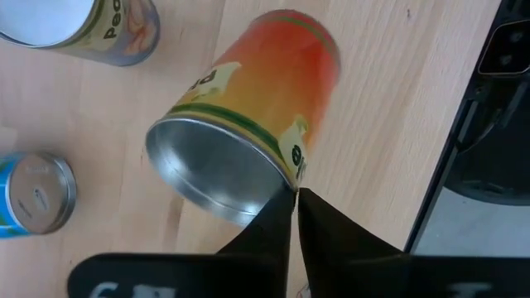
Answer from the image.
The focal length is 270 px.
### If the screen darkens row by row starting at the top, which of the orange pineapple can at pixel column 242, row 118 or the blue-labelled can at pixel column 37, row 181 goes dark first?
the orange pineapple can

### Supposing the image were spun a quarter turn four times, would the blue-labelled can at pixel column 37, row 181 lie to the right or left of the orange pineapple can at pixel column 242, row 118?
left

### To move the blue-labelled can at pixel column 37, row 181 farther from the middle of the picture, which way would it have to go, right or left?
left

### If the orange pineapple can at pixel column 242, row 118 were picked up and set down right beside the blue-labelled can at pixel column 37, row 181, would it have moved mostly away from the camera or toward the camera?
away from the camera

